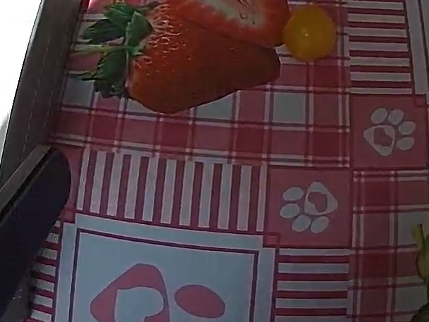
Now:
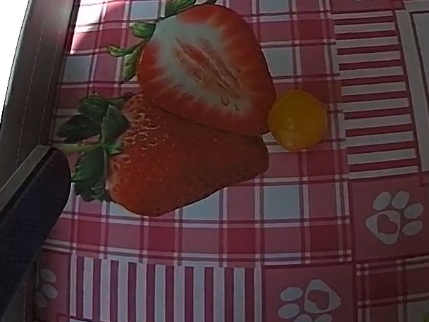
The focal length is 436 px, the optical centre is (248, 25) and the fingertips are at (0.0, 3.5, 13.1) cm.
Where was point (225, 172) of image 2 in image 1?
[238, 77]
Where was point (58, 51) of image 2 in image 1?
out of view
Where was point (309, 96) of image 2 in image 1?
[319, 17]
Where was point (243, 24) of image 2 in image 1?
out of view
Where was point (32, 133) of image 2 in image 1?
[60, 34]
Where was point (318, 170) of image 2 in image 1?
[323, 82]
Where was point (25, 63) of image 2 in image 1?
out of view
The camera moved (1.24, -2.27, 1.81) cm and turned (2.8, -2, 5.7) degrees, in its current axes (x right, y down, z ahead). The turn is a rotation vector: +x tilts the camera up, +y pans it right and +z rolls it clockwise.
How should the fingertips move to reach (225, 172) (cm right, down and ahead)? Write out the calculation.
In image 1: (238, 77)
Lens distortion: too large to triangulate
Estimated depth ≈ 14.1 cm
Right of the camera ≈ -0.8 cm
Down from the camera ≈ 5.0 cm
From the fingertips = (right, down, depth) − fingertips = (-0.8, 5.0, 14.1) − (0.0, 3.5, 13.1) = (-0.8, 1.5, 1.0) cm
Between the fingers? maybe
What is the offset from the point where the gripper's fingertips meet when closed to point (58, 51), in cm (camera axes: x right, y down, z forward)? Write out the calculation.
In image 1: out of view, so can't triangulate
Estimated depth ≈ 16.4 cm
Right of the camera ≈ -7.7 cm
Down from the camera ≈ 1.1 cm
From the fingertips = (right, down, depth) − fingertips = (-7.7, 1.1, 16.4) − (0.0, 3.5, 13.1) = (-7.7, -2.4, 3.3) cm
Between the fingers? no
